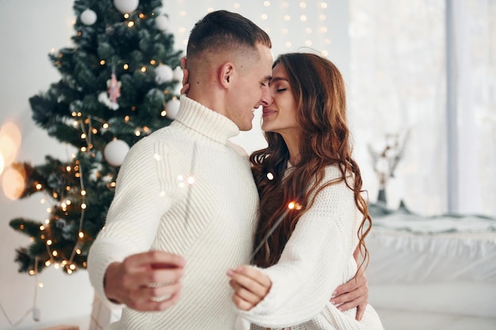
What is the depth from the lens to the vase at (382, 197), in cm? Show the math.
Opposite edges: (382, 188), (384, 205)
Actual size across the line of sight ≈ 12.0 cm
Apparent size = sqrt((384 - 382)^2 + (205 - 188)^2) = 17 px
Focal length ≈ 590 px
Distance from the camera = focal length * actual size / apparent size = 590 * 12.0 / 17 = 416.5 cm
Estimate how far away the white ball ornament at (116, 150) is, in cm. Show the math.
Opposite edges: (121, 139), (109, 164)
Actual size across the line of sight ≈ 10.6 cm
Apparent size = sqrt((121 - 109)^2 + (164 - 139)^2) = 28 px
Distance from the camera = focal length * actual size / apparent size = 590 * 10.6 / 28 = 223.4 cm
